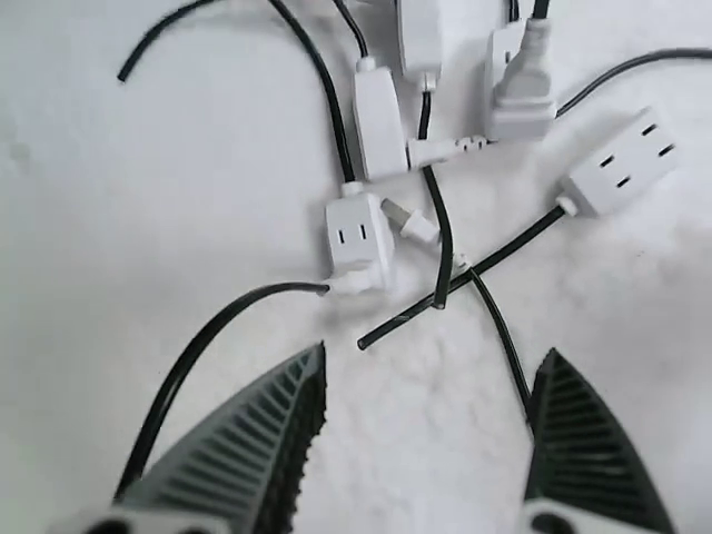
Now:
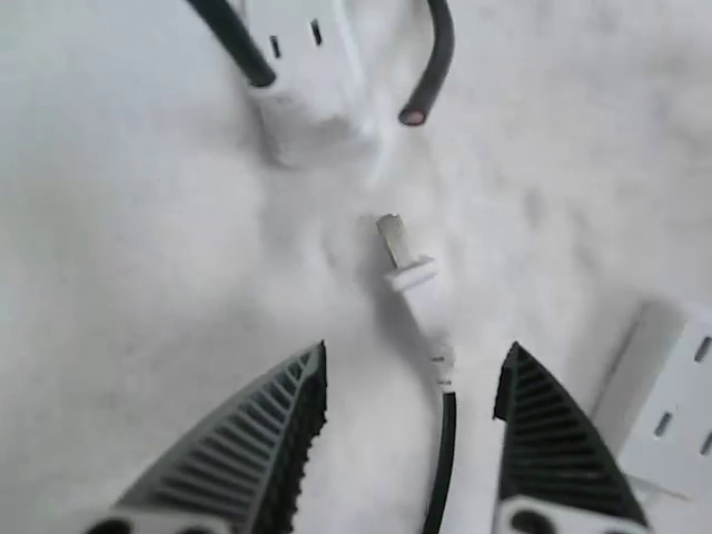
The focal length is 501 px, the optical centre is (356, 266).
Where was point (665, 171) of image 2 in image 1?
[560, 313]
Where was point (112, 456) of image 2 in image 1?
hidden
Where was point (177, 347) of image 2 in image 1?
hidden
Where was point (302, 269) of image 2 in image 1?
[349, 351]
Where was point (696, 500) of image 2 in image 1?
hidden
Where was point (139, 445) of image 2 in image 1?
hidden
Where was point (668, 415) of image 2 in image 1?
hidden
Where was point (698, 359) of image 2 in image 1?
hidden
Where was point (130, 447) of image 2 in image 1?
hidden
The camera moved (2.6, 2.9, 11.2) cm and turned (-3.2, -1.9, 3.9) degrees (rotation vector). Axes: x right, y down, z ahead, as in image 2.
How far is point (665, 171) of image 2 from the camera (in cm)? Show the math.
Same point in image 1: (560, 313)
Lens distortion: small
Corrected for the turn = (560, 313) rotated by (3.2, 1.9, -3.9) degrees = (581, 271)
Disparity in y = 271 - 171 = 100 px
Pixels from centre = 271 - 266 = 5 px
Depth = (focal length * move down - pixels from centre * move ahead) / disparity = (501 * 2.9 - 5 * 11.2) / 100 = (1452.9 - 56) / 100 = 1396.9 / 100 = 14.0 cm
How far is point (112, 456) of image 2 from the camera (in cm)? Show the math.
Same point in image 1: hidden, so can't triangulate
Estimated depth: about 17.9 cm
